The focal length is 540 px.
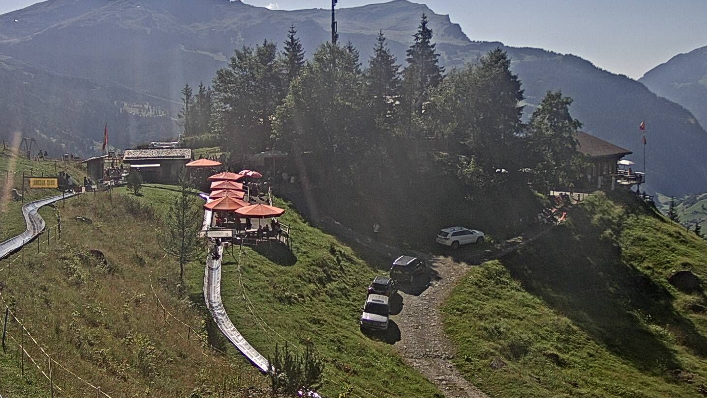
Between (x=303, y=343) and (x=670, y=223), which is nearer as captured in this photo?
(x=303, y=343)

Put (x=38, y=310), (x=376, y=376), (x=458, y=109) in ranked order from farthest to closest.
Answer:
(x=458, y=109)
(x=376, y=376)
(x=38, y=310)

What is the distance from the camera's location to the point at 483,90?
5485 centimetres

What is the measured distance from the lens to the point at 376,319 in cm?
2959

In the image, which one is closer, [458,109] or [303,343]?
[303,343]

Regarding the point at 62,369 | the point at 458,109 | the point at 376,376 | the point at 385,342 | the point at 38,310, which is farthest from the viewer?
the point at 458,109

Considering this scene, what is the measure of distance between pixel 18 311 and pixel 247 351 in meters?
8.18

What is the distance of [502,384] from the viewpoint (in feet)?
83.8

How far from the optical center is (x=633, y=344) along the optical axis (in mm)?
32433

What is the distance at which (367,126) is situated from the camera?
182 feet

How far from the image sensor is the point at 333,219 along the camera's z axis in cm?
4929

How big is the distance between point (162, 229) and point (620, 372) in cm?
2860

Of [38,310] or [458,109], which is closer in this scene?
[38,310]

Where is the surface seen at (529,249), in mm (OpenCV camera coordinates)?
(14483, 4123, 44488)

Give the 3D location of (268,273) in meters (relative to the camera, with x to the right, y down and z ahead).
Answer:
(-4.92, 4.29, 31.66)

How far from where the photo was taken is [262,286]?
1168 inches

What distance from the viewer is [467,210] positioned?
2036 inches

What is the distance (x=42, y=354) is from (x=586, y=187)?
190 feet

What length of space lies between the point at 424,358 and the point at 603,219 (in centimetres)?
3077

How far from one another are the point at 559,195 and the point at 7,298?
51816 mm

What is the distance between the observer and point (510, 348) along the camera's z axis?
1164 inches

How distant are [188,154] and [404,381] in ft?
142

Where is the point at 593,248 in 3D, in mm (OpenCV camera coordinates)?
(20322, 4132, 45783)
